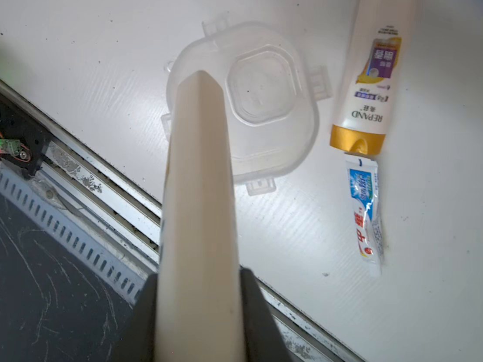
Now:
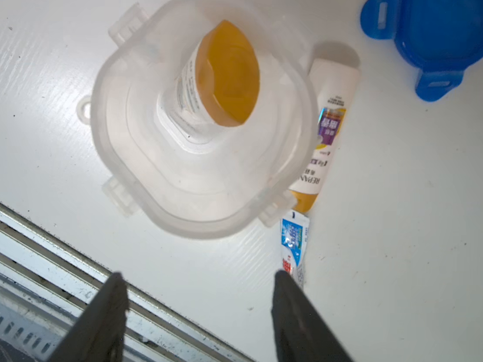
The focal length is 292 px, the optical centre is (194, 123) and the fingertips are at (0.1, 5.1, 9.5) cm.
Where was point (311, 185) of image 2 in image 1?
[374, 124]
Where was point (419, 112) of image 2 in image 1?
out of view
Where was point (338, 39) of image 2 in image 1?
out of view
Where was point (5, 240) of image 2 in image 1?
[108, 192]
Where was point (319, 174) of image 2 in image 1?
[381, 111]
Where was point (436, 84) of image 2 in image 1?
out of view
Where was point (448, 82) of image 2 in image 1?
out of view
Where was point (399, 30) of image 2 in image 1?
out of view
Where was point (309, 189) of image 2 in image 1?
[372, 128]
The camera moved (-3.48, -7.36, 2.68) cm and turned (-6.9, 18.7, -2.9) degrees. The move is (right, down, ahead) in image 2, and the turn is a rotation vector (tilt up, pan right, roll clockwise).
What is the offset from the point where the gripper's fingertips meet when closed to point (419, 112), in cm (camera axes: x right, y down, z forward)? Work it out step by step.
In image 1: out of view, so can't triangulate
Depth by eye ≈ 25.7 cm
Right of the camera ≈ 19.8 cm
Down from the camera ≈ -0.8 cm
Offset = (right, down, depth) − fingertips = (19.8, -0.8, 25.7) − (0.1, 5.1, 9.5) = (19.7, -5.9, 16.2) cm
If I closed now, would that point be between the fingertips? no
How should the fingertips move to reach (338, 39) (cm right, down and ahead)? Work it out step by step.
In image 1: out of view, so can't triangulate
Depth by eye ≈ 23.8 cm
Right of the camera ≈ 11.7 cm
Down from the camera ≈ -6.3 cm
Offset = (right, down, depth) − fingertips = (11.7, -6.3, 23.8) − (0.1, 5.1, 9.5) = (11.6, -11.4, 14.3) cm
If I closed now, would that point be between the fingertips? no
